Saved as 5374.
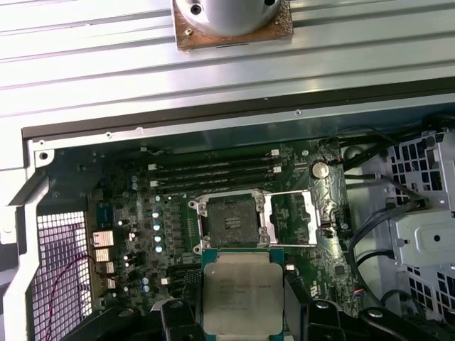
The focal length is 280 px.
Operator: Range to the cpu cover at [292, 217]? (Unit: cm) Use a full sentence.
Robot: The camera's distance to the cpu cover at [292, 217] comes out to 34.4 centimeters.
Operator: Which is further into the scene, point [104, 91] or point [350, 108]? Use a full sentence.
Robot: Of point [104, 91] and point [350, 108], the more distant from the viewpoint is point [104, 91].
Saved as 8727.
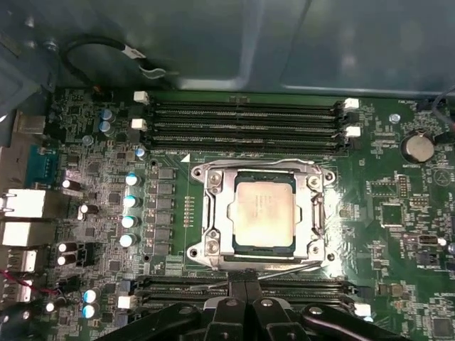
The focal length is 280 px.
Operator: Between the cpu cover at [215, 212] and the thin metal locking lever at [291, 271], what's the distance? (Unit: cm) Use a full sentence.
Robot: The thin metal locking lever at [291, 271] lies at a distance from the cpu cover at [215, 212] of about 6.4 centimeters.
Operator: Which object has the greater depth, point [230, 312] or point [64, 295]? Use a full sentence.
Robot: Of point [230, 312] and point [64, 295], the one with the larger depth is point [64, 295].
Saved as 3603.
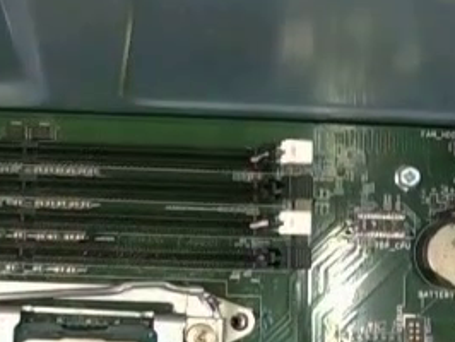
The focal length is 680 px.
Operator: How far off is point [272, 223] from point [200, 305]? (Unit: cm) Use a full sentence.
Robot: A straight line from point [200, 305] to point [272, 223] would be 3.2 centimeters long.
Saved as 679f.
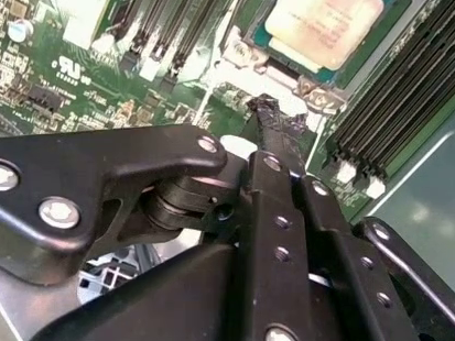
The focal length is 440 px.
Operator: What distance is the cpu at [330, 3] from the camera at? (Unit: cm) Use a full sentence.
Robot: From the lens, the cpu at [330, 3] is about 19.2 centimeters away.
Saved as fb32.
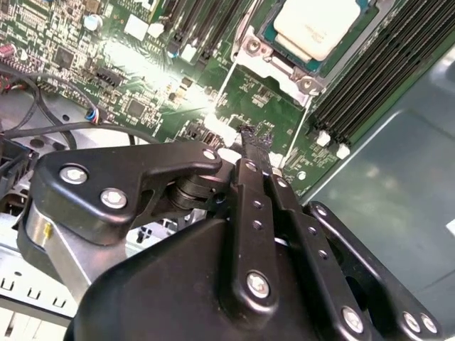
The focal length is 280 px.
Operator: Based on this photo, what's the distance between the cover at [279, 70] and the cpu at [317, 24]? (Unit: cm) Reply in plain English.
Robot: Straight-line distance, the cover at [279, 70] to the cpu at [317, 24]: 3.6 centimeters.
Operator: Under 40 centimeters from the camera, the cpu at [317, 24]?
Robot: yes
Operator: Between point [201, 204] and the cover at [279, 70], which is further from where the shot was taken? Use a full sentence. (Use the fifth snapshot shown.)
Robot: Of the cover at [279, 70] and point [201, 204], the one sitting further away is the cover at [279, 70].
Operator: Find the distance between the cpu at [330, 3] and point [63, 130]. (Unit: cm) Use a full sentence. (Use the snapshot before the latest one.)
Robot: The Euclidean distance from the cpu at [330, 3] to point [63, 130] measures 15.4 centimeters.
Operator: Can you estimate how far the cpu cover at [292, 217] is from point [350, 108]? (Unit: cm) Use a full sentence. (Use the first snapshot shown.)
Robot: A string stretched from point [350, 108] to the cpu cover at [292, 217] would measure 17.5 centimeters.
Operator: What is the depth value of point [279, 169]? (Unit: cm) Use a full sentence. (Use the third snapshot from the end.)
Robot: Relative to the camera, point [279, 169] sits at a depth of 20.5 centimeters.
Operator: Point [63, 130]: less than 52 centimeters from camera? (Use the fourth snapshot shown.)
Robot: yes
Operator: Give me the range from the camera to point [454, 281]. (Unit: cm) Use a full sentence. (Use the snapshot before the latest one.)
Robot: The estimated depth of point [454, 281] from the camera is 18.4 centimeters.
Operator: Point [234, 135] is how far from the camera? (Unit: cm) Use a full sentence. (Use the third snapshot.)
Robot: The camera's distance to point [234, 135] comes out to 21.5 centimeters.
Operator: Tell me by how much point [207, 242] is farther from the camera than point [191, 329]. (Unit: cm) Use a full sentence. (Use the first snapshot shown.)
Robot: Depth-wise, point [207, 242] exceeds point [191, 329] by 25.2 centimeters.
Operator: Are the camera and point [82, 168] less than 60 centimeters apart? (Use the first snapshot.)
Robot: yes
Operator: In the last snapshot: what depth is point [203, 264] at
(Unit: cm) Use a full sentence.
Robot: Measured from the camera, point [203, 264] is 6.9 centimeters away.
